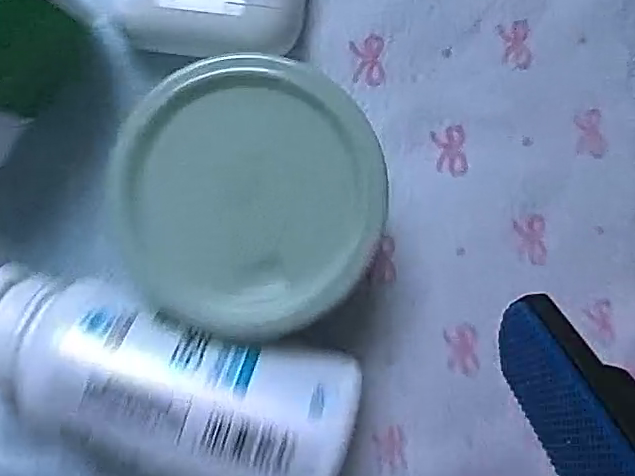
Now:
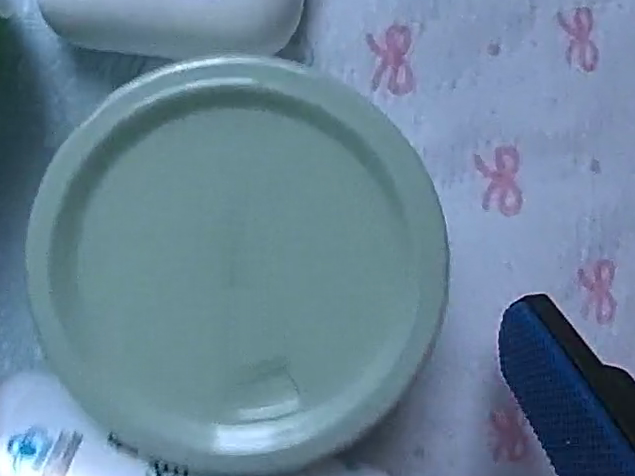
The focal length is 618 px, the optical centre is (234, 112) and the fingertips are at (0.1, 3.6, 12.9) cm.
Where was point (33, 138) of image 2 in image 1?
[109, 109]
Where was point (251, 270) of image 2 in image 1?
[256, 196]
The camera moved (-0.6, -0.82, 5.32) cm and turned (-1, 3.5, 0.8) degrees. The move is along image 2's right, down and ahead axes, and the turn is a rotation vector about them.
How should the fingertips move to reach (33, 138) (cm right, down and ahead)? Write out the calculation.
In image 1: (109, 109)
Lens distortion: too large to triangulate
Depth by eye ≈ 13.6 cm
Right of the camera ≈ -4.6 cm
Down from the camera ≈ 0.6 cm
From the fingertips = (right, down, depth) - fingertips = (-4.6, 0.6, 13.6) - (0.1, 3.6, 12.9) = (-4.7, -3.0, 0.7) cm
Between the fingers? no
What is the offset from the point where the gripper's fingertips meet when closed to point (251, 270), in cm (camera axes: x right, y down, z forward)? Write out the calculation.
In image 1: (256, 196)
Lens distortion: small
Without the rotation = (256, 196) rotated by (1, -3.5, -0.8) degrees = (219, 185)
Parallax in y = 185 - 270 = -85 px
Pixels from centre = 185 - 112 = 73 px
Depth = (focal length · move down - pixels from centre · move ahead) / parallax = (618 · (-0.82) - 73 · 5.32) / (-85) = (-506.76 - 388.36) / (-85) = -895.12 / (-85) = 10.5 cm
Right of the camera = (x - centre x) · depth / focal length = (251 - 234) · 10.5 / 618 = 0.3 cm
Down from the camera = (y - centre y) · depth / focal length = (270 - 112) · 10.5 / 618 = 2.7 cm
From the fingertips = (right, down, depth) - fingertips = (0.3, 2.7, 10.5) - (0.1, 3.6, 12.9) = (0.2, -0.9, -2.4) cm
Between the fingers? maybe
